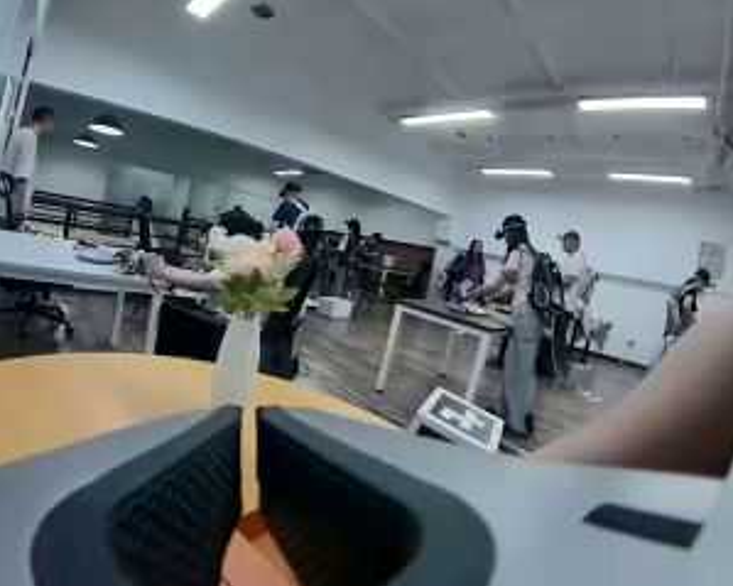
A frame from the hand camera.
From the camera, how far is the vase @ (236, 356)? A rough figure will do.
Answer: Approximately 0.6 m.
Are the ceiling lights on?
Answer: Yes, they're on
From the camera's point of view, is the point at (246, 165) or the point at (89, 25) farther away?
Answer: The point at (246, 165).
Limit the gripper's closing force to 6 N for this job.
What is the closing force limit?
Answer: The closing force limit is 6 N.
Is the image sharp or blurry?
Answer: Somewhat blurry
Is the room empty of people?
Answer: No, several people are in the room.
